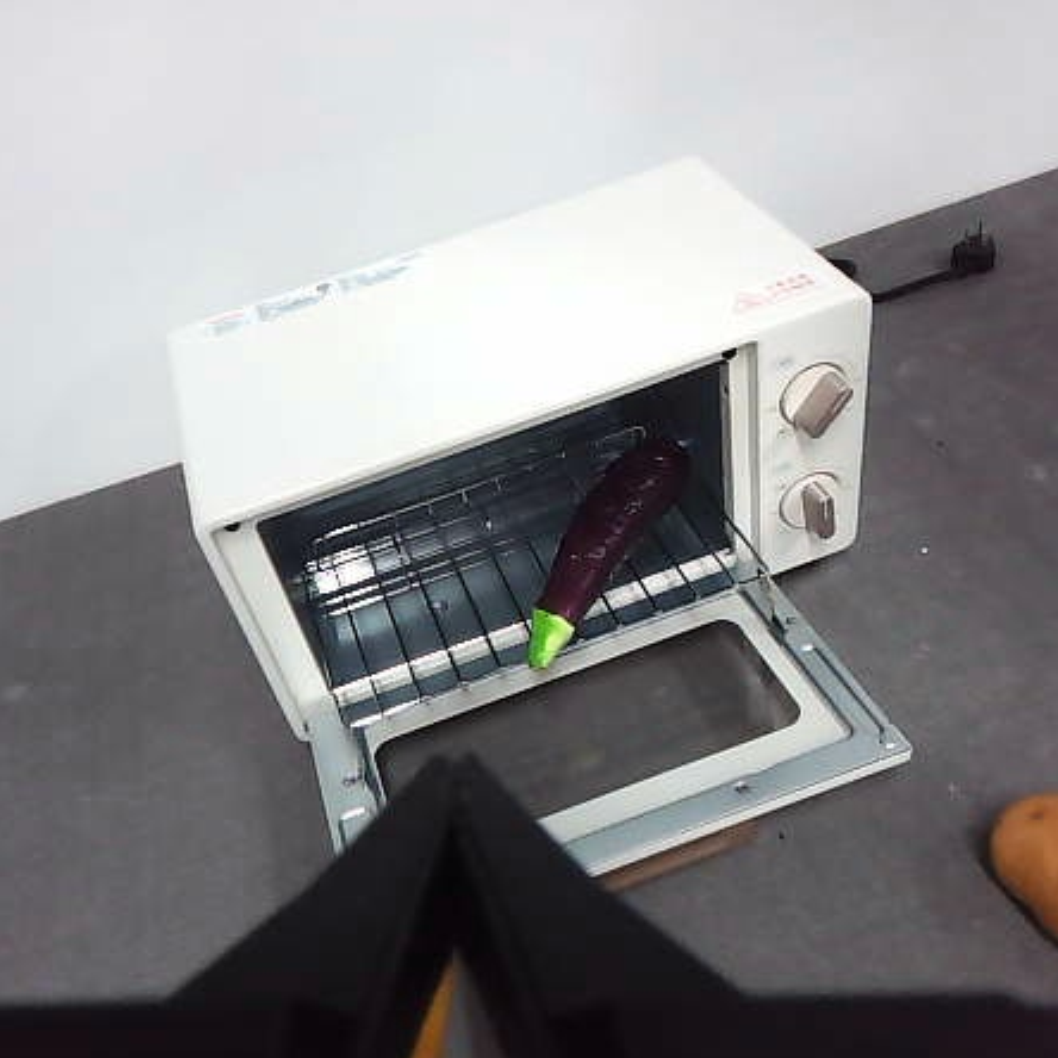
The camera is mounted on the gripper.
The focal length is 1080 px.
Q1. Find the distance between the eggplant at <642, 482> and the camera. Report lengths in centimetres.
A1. 61.1 cm.

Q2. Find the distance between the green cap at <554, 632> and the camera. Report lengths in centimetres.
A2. 57.4 cm.

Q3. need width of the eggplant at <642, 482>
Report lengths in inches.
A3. 1.4 in.

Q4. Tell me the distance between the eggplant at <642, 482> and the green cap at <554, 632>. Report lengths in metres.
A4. 0.105 m.

